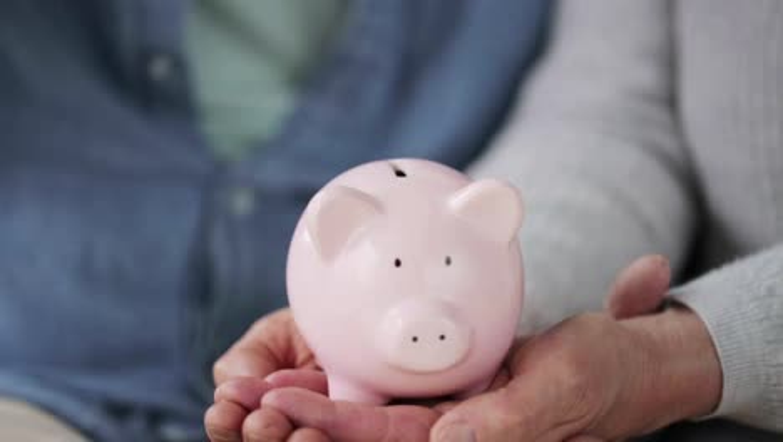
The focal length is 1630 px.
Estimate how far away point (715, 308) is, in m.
0.840
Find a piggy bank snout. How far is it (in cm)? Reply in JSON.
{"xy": [424, 339], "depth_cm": 71.6}
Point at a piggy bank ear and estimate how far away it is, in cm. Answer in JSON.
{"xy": [338, 218], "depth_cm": 72.5}
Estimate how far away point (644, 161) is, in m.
1.049
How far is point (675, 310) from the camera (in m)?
0.864
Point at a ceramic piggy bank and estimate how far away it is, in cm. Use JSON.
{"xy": [407, 280], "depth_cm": 72.0}
